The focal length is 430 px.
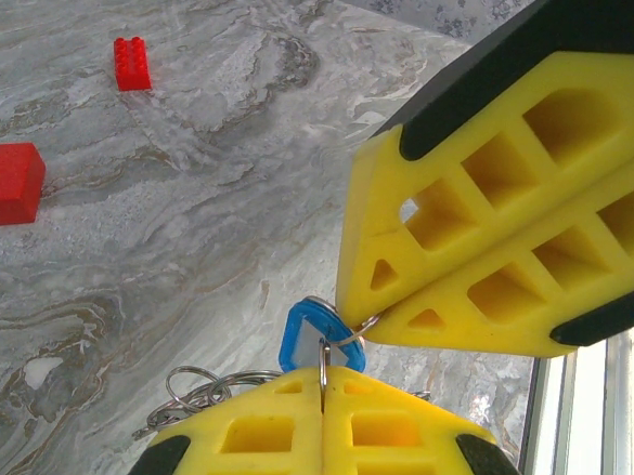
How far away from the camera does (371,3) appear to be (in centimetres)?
67.5

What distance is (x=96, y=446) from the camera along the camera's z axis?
0.794ft

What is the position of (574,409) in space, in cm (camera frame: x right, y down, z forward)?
(17.6, 11.8, 29.0)

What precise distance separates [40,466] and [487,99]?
28.7cm

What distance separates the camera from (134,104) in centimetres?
41.8

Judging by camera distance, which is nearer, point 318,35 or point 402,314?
point 402,314

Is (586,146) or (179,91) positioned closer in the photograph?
(586,146)

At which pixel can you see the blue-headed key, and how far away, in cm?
[307, 333], 10.2 cm

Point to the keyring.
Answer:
(194, 388)

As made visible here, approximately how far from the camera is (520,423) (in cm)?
27.9

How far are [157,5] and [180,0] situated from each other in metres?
0.032

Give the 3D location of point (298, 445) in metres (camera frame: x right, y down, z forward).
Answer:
(-0.003, 0.031, 0.063)

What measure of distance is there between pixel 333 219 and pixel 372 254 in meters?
0.288

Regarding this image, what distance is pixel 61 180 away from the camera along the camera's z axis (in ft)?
1.153

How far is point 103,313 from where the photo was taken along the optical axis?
11.36 inches

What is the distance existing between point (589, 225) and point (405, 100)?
0.443m

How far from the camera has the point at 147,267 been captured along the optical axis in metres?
0.313

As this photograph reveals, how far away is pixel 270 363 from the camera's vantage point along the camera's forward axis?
28.3 centimetres
